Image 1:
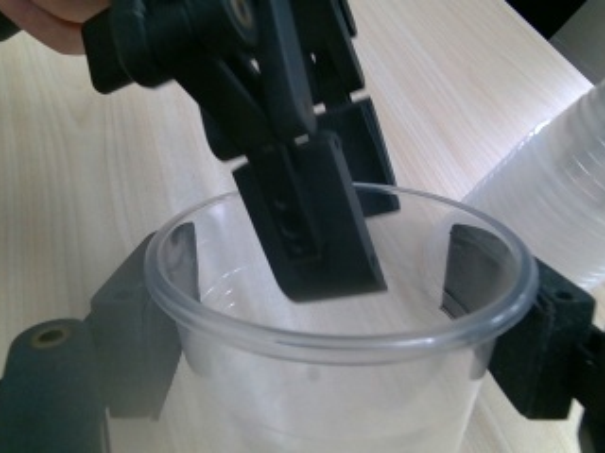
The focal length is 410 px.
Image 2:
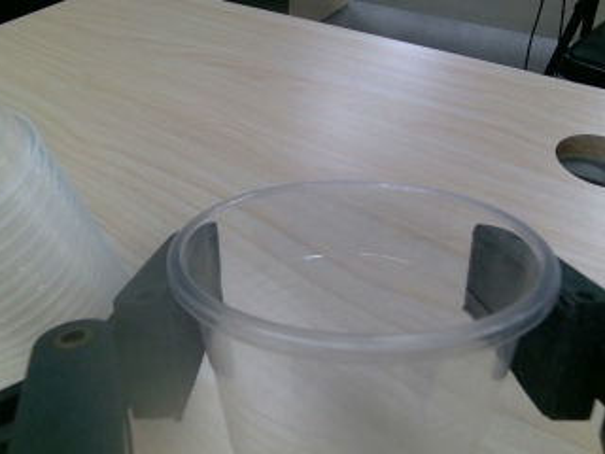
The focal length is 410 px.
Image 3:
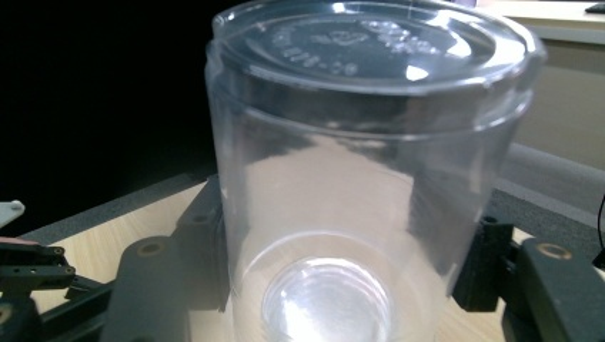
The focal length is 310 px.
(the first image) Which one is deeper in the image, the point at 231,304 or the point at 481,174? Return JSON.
{"result": "point at 481,174"}

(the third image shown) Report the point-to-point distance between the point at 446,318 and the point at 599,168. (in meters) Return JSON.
{"result_m": 1.396}

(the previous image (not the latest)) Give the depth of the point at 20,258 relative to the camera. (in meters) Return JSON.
{"result_m": 0.115}

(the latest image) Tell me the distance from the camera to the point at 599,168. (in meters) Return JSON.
{"result_m": 1.216}

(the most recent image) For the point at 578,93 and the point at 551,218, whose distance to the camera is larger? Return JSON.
{"result": "point at 551,218"}

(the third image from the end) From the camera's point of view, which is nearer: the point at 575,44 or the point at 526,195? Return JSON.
{"result": "point at 526,195"}

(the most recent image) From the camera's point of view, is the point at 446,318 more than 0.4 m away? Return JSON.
{"result": false}

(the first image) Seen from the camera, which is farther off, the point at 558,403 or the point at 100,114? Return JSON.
{"result": "point at 100,114"}

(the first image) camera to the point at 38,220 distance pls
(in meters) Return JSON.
{"result_m": 0.187}

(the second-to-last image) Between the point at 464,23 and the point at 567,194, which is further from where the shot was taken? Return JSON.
{"result": "point at 464,23"}

